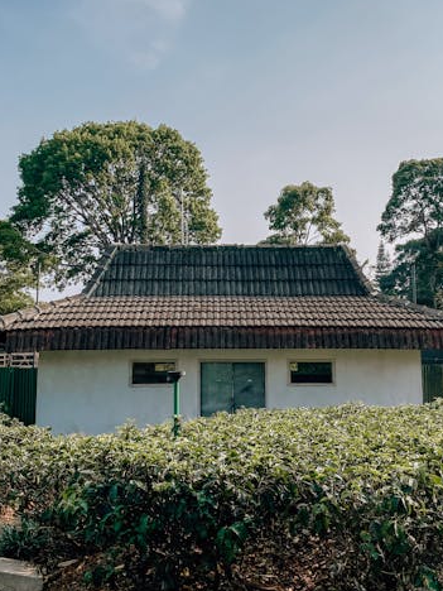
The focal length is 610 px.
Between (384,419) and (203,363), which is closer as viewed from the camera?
(384,419)

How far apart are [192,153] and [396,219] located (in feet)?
46.0

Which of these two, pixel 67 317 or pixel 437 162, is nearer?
pixel 67 317

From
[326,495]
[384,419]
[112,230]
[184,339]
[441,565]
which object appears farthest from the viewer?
[112,230]

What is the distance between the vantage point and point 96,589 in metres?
4.53

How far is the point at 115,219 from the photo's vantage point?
1236 inches

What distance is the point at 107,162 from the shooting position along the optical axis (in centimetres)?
3070

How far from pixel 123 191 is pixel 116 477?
28.8 m

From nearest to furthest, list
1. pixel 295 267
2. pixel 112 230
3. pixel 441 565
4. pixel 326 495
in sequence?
pixel 326 495 < pixel 441 565 < pixel 295 267 < pixel 112 230

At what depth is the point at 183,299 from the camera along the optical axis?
12910mm

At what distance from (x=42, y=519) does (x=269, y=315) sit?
24.5 ft

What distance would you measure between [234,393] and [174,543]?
7.97 m

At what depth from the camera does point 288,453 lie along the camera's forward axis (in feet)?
13.4

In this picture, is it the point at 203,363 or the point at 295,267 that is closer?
the point at 203,363

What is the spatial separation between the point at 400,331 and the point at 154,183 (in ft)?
74.8

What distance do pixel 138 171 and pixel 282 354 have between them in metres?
22.4

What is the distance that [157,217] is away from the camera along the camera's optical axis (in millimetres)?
31951

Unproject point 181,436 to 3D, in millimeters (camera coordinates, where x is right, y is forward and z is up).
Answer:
(-333, 5081, -1159)

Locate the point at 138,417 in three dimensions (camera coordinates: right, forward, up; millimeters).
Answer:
(-1587, 11721, -2314)

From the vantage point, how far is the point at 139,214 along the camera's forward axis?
31.7 meters

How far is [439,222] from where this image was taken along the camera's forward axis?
3675cm

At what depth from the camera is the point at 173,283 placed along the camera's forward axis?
13.8 metres

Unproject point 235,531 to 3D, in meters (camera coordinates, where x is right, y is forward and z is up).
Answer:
(0.08, 3.55, -1.35)
